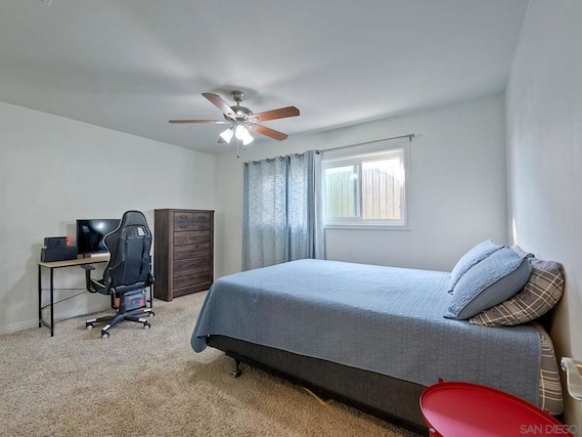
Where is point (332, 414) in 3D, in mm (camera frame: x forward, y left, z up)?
(1640, -245, -1173)

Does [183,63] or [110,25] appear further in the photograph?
[183,63]

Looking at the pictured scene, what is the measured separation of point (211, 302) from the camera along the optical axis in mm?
2108

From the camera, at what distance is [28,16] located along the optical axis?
1566 millimetres

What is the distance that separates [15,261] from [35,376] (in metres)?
1.51

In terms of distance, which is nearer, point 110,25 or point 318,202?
point 110,25

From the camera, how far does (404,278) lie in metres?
2.31

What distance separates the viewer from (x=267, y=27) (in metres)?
1.72

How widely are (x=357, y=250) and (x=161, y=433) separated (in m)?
2.71

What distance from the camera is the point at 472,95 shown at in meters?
2.76

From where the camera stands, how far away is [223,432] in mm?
1481

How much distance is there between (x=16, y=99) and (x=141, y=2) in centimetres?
223

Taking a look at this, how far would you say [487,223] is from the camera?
111 inches

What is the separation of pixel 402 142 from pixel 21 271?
4.46 m

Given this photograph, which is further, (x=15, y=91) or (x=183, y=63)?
(x=15, y=91)

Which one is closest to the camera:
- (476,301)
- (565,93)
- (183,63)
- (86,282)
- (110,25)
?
(565,93)

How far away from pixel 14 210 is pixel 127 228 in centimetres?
123

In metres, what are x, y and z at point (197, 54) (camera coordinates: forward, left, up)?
(1.96, 0.68, 1.19)

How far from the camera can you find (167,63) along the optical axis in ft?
6.77

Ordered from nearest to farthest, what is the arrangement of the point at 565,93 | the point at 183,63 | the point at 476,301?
the point at 565,93 < the point at 476,301 < the point at 183,63

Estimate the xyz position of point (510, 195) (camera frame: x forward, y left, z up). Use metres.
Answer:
(2.52, -1.95, 0.20)

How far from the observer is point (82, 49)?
1.87 metres

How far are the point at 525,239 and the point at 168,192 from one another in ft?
14.1
